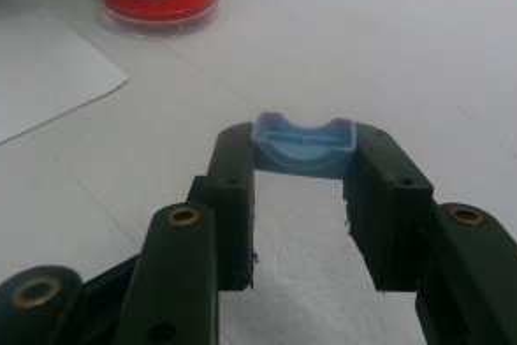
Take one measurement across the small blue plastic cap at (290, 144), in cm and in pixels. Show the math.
True size ≈ 2.2 cm
Endpoints: (251, 141), (354, 150)
Apparent size = sqrt((354 - 251)^2 + (150 - 141)^2) = 103 px
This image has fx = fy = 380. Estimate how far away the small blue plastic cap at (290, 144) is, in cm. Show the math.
Depth = focal length * true size / apparent size = 380 * 2.2 / 103 = 8.1 cm
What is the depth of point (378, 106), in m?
0.22
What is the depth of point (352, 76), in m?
0.23
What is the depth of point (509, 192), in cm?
18.1
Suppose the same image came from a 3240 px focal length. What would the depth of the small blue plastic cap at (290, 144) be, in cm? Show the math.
Depth = focal length * true size / apparent size = 3240 * 2.2 / 103 = 69.2 cm
